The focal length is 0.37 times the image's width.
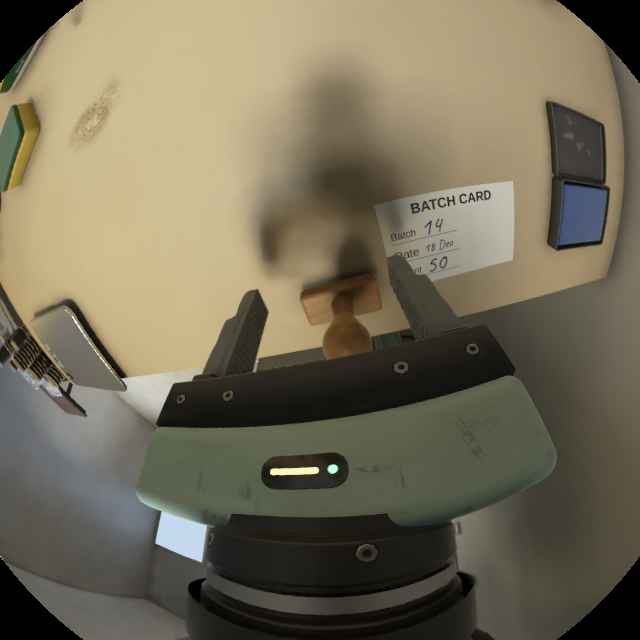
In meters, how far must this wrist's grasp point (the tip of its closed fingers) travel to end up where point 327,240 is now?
0.042

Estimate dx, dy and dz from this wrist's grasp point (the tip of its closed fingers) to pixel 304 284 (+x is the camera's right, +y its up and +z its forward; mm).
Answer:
(-15, 7, 43)

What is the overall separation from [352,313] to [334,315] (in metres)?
0.013

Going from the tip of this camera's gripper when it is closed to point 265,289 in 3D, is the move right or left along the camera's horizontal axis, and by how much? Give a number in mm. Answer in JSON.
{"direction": "left", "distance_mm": 48}

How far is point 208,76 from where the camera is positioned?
0.089 m

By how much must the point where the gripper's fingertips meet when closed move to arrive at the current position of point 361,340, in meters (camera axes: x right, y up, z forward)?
(0.021, -0.034, -0.014)

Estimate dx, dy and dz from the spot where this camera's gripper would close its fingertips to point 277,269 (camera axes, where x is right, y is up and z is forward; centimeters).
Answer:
(-3.6, 1.8, 3.4)

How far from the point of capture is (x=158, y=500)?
1.59 inches

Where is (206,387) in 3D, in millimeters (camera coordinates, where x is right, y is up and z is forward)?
(-38, -22, 72)

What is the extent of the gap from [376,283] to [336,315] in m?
0.040

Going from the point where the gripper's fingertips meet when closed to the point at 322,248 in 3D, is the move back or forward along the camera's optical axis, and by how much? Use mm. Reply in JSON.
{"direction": "forward", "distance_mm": 24}

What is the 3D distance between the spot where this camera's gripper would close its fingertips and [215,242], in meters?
0.095

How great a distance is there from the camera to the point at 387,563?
22 millimetres

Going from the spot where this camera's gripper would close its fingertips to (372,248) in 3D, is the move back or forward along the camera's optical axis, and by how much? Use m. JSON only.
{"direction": "forward", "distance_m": 0.023}

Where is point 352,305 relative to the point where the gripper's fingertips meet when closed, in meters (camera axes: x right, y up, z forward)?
(0.022, -0.011, 0.027)

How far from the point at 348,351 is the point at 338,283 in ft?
0.217

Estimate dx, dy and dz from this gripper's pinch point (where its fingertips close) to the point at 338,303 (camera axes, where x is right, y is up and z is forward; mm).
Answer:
(11, -10, 24)

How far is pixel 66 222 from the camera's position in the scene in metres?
0.136

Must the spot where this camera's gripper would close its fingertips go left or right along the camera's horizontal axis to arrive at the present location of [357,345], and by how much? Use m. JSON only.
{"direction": "right", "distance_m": 0.019}

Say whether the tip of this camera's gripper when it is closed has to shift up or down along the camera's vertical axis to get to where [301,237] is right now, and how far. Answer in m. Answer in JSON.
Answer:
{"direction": "up", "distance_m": 0.039}
